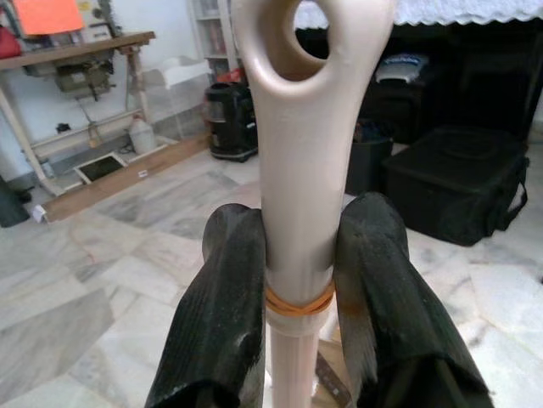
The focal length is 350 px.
greater camera distance (the spot at pixel (340, 222), the spot at pixel (310, 325)): the spot at pixel (310, 325)
true distance the spot at pixel (106, 366) to the spot at pixel (524, 322): 1.140 m
front-most of the spot at pixel (299, 382), the spot at pixel (351, 90): the spot at pixel (351, 90)
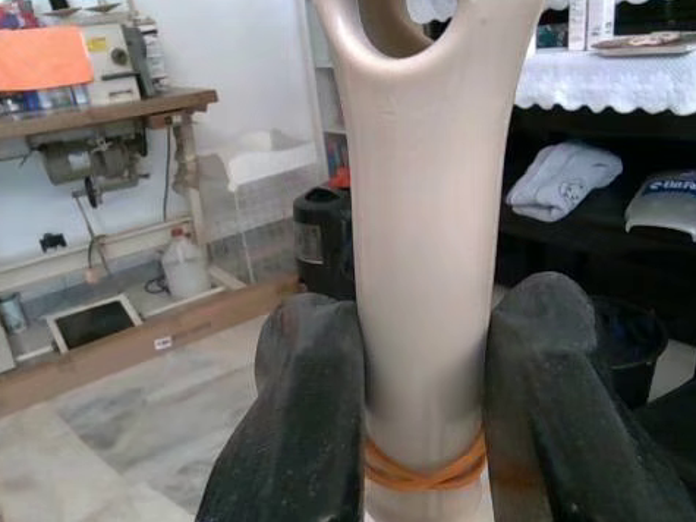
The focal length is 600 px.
greater camera distance (the pale broom handle @ (421, 232), the spot at pixel (0, 502)): the spot at pixel (0, 502)
true distance the spot at pixel (654, 101) to the pale broom handle @ (421, 232): 1.170 m
front-most of the spot at pixel (371, 371), the spot at pixel (654, 101): the spot at pixel (371, 371)
